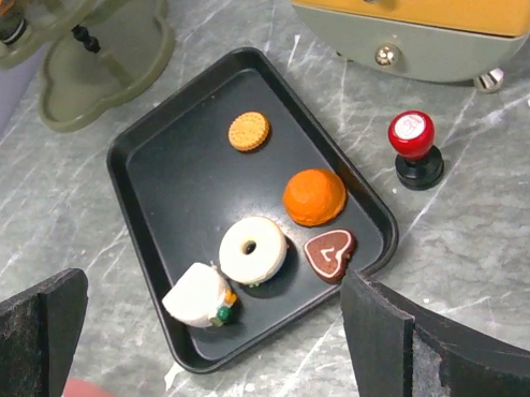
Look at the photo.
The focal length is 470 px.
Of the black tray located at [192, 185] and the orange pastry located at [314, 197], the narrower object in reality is the orange pastry.
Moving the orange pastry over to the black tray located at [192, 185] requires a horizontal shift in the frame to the left.
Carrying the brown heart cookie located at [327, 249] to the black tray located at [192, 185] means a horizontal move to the left in the frame.
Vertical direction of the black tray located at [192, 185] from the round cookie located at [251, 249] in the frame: up
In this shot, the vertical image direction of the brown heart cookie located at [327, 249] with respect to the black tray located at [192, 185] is down.
